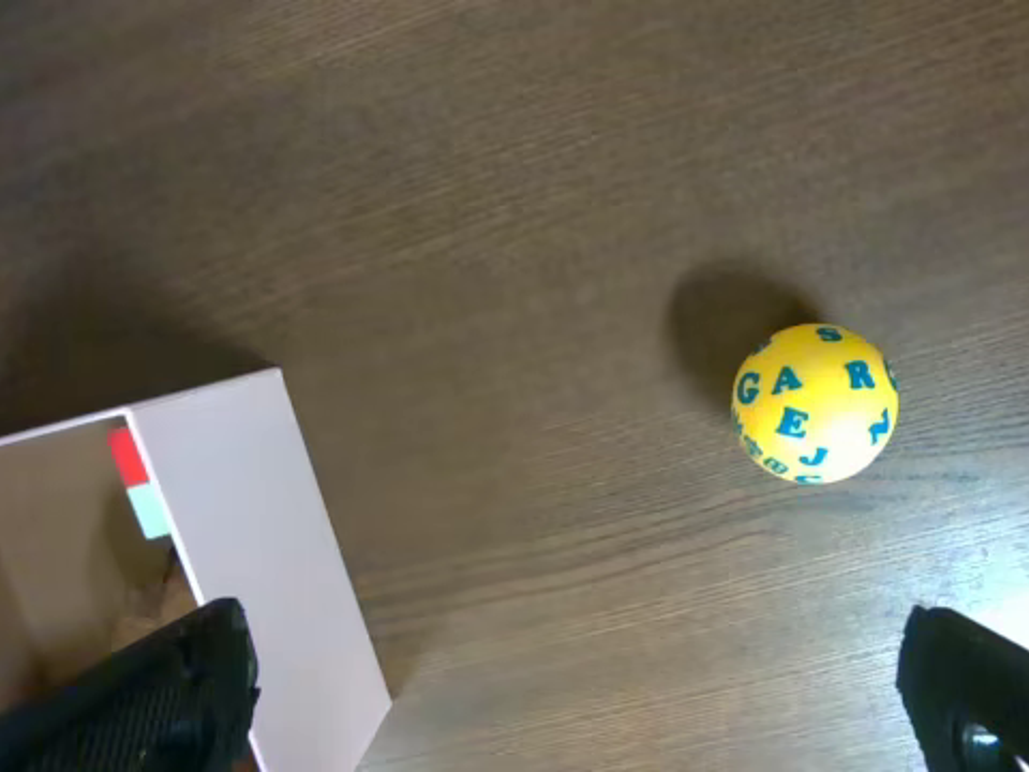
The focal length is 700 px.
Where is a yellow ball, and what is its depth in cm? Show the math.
Pixel: (813, 410)
Edge pixels: (734, 404), (897, 404)
Span in the image = 897 - 734 = 163 px
True span ≈ 6.2 cm
Distance = focal length * true span / span in the image = 700 * 6.2 / 163 = 26.6 cm
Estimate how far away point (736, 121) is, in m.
0.308
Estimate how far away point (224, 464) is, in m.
0.283
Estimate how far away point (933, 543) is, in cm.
33.1
